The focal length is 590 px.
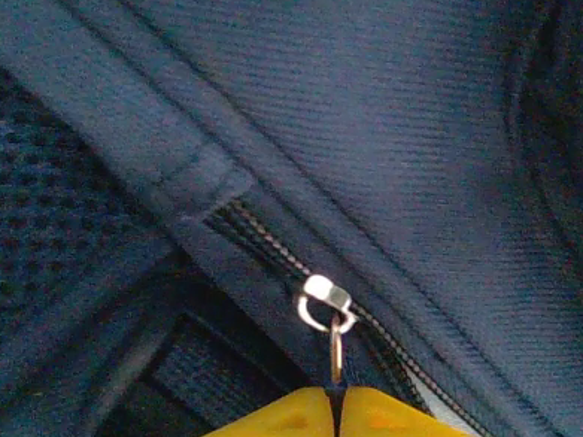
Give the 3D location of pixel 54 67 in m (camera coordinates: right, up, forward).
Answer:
(-0.035, 0.022, 0.088)

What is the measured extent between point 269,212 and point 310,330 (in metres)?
0.023

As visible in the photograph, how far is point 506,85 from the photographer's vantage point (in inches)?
3.71

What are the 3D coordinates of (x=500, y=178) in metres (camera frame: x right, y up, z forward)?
(0.036, 0.007, 0.098)

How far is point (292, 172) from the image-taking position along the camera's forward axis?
90mm

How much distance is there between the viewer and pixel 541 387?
0.336 ft

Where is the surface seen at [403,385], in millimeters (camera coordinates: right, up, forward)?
(20, -30, 105)

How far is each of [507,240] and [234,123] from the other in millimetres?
51

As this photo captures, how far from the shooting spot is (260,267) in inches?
3.87

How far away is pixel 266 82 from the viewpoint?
0.286 feet

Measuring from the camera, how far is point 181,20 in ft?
0.280

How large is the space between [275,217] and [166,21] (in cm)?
3.3

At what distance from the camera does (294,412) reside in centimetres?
8.3

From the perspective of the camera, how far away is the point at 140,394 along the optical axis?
104 mm

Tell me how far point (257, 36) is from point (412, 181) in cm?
3.3

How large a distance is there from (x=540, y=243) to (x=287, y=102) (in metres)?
0.051

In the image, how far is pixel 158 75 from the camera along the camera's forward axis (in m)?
0.087
